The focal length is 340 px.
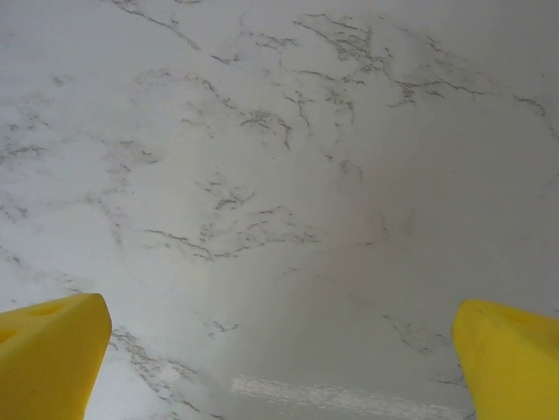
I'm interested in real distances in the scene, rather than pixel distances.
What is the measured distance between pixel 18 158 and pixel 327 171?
0.484ft

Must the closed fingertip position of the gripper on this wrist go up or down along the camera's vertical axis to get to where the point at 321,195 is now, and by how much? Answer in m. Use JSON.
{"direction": "up", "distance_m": 0.036}

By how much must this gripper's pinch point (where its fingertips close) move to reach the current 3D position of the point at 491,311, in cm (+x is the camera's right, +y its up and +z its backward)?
(5.0, 0.5, 1.4)

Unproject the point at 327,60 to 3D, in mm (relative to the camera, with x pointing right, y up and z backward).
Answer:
(24, 71, -165)

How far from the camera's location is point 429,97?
16.8cm

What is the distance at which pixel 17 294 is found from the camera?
0.163 metres

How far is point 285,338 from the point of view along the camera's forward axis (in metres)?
0.170

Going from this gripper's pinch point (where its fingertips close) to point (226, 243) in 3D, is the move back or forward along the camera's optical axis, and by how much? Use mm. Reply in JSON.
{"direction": "forward", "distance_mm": 71}

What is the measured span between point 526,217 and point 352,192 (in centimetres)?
9.1

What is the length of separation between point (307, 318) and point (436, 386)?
0.076 metres

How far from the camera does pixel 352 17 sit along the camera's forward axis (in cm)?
16.4

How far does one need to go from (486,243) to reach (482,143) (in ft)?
0.165

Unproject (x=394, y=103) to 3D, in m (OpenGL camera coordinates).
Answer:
(0.057, 0.051, -0.167)

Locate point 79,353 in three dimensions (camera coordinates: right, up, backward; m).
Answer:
(-0.049, -0.036, -0.083)

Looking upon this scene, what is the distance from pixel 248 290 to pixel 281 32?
125 mm

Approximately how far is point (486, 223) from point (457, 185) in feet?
0.080

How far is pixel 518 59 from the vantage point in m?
0.169

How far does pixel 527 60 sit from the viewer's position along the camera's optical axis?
6.66 inches

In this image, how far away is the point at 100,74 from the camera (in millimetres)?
160

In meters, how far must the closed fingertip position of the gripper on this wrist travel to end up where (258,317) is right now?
0.078

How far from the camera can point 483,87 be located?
169mm

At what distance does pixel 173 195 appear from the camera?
0.164 meters
